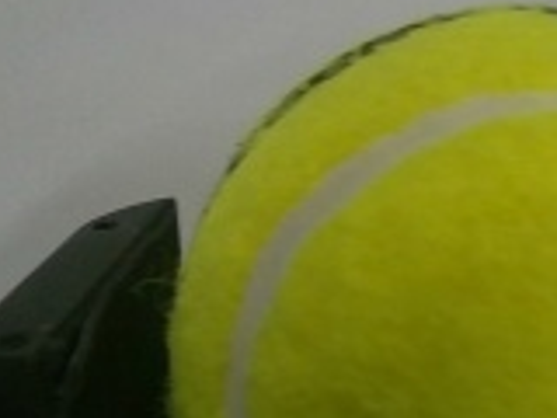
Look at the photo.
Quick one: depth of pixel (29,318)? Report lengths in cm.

7.4 centimetres

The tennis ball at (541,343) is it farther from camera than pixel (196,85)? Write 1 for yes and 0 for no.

0

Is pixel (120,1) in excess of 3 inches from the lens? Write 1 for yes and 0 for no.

1

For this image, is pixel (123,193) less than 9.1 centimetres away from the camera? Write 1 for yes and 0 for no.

0

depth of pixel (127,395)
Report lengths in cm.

8.1 centimetres

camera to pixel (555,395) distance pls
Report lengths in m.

0.043 metres

